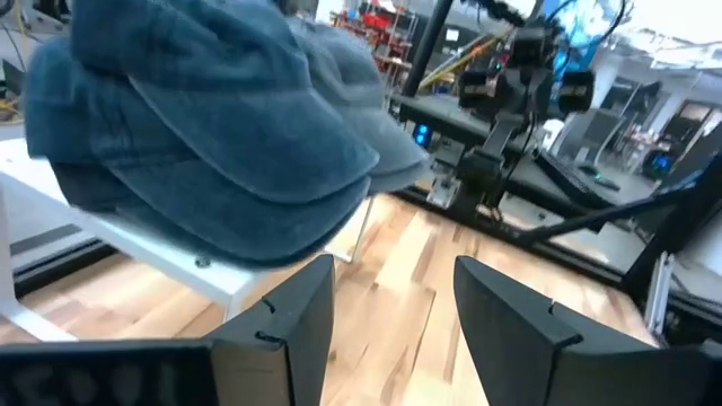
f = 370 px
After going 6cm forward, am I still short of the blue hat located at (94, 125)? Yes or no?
yes
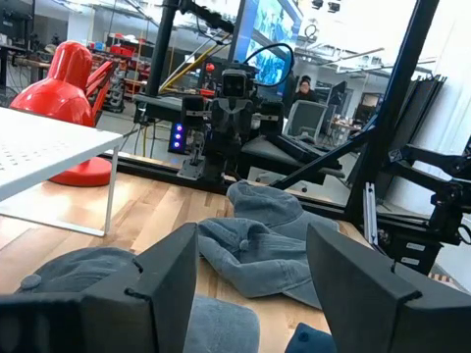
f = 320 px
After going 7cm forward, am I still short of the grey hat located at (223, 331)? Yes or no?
yes
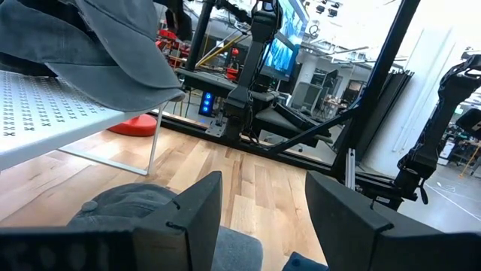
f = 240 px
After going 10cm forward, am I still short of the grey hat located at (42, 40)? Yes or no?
yes
